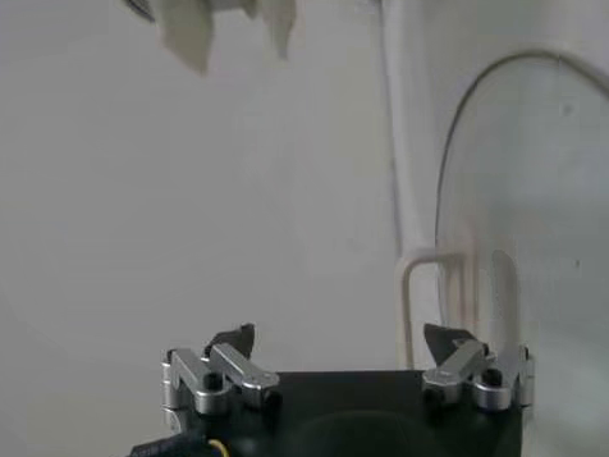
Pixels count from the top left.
* **the spot at column 39, row 176 to the spot at column 141, row 309 dist (cm):** 24.5
* **the spot at column 586, row 224-to-spot at column 250, row 48 depth gap (cm):** 41.6
* **the spot at column 68, row 224 z distance from camera (cm):** 62.2
* **camera-to-spot at column 141, row 309 distance (cm):** 62.2
* **estimated depth of the spot at column 268, row 293 (cm):** 60.9
* **d(the spot at column 68, row 224, the spot at column 586, row 224) (cm):** 64.5
